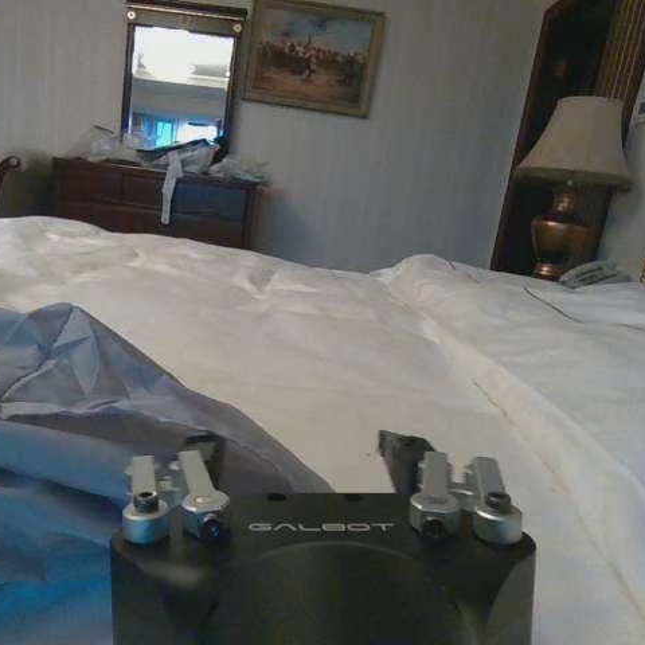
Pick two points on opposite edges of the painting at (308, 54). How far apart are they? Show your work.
Actual size ≈ 77.9 cm
Edge pixels: (252, 46), (375, 65)
Apparent size = √((375 − 252)² + (65 − 46)²) = 124 px
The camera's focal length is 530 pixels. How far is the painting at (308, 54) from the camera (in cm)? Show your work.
Distance from the camera = focal length × actual size / apparent size = 530 × 77.9 / 124 = 333.0 cm
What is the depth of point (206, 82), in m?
3.29
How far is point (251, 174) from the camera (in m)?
3.00
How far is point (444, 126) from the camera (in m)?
3.33
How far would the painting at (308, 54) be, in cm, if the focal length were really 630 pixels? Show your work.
Distance from the camera = focal length × actual size / apparent size = 630 × 77.9 / 124 = 395.8 cm
